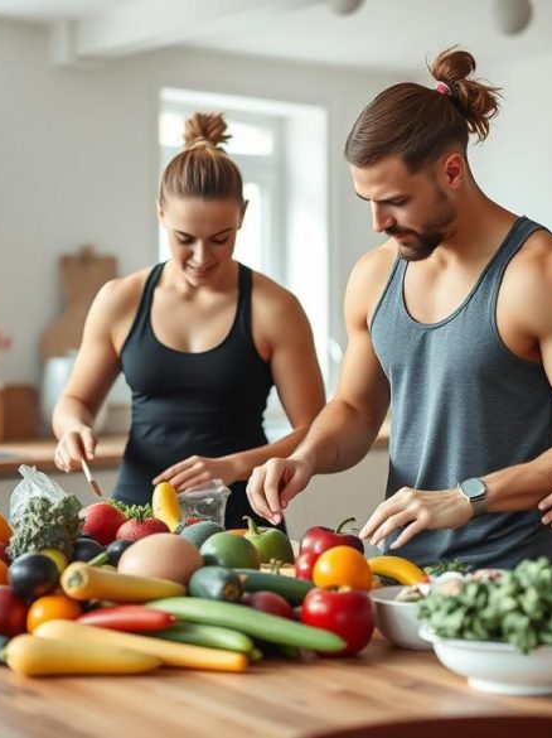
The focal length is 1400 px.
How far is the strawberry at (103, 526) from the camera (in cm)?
215.0
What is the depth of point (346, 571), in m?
1.809
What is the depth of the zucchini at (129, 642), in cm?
163.2
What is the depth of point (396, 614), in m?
1.705
